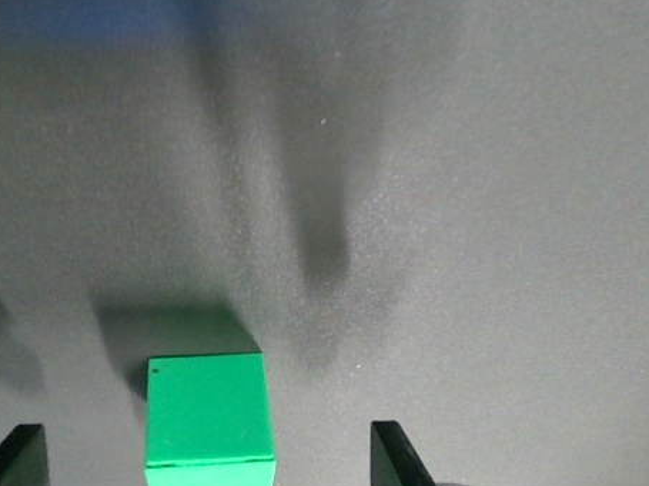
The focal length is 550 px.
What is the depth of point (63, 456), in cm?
20.4
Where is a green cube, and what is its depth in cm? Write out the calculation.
Position in the image: (210, 449)
Edges: (146, 438), (272, 431)
Span in the image = sqrt((272 - 146)^2 + (438 - 431)^2) = 126 px
Actual span ≈ 3.4 cm
Depth = focal length * actual span / span in the image = 550 * 3.4 / 126 = 14.8 cm
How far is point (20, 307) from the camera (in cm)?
14.2
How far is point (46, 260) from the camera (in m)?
0.13
